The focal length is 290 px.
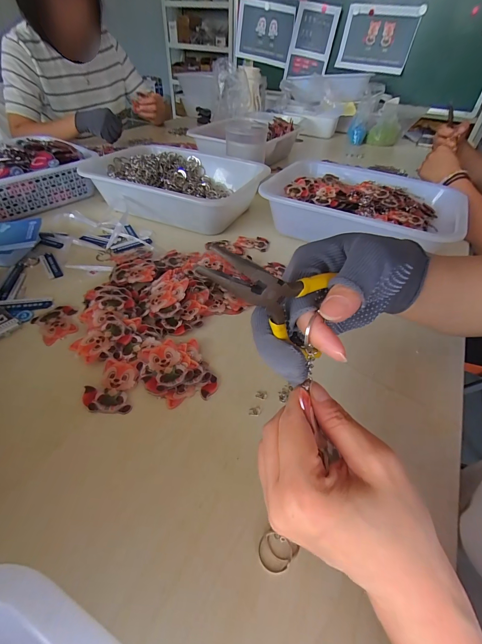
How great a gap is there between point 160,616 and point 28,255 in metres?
0.509

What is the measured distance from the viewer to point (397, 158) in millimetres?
1098

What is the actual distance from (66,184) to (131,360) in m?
0.481

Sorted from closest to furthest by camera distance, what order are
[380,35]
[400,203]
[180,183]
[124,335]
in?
[124,335]
[400,203]
[180,183]
[380,35]

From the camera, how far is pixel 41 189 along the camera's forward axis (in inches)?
22.07

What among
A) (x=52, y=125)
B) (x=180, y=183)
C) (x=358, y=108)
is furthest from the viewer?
(x=358, y=108)

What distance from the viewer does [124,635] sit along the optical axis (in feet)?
0.562

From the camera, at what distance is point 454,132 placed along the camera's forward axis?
0.681 m

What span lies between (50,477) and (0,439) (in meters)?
0.068

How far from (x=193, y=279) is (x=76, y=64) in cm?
107.5

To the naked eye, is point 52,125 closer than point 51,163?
No

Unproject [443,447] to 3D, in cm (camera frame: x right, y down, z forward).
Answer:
(19.3, 12.0, 27.4)

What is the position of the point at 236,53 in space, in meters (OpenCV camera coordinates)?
(-0.022, -1.407, 1.531)

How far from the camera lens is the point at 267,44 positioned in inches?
57.51

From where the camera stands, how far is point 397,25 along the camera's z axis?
1.179 metres

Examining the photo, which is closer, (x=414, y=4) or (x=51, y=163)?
(x=51, y=163)

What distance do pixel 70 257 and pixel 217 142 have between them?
0.507 metres

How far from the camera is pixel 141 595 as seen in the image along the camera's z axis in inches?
7.43

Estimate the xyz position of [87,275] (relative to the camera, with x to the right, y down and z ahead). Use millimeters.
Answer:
(-236, -70, 443)

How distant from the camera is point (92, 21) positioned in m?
0.911

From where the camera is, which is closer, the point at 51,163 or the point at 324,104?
the point at 51,163

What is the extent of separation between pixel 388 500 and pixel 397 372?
0.760ft

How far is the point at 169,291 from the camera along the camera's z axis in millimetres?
380
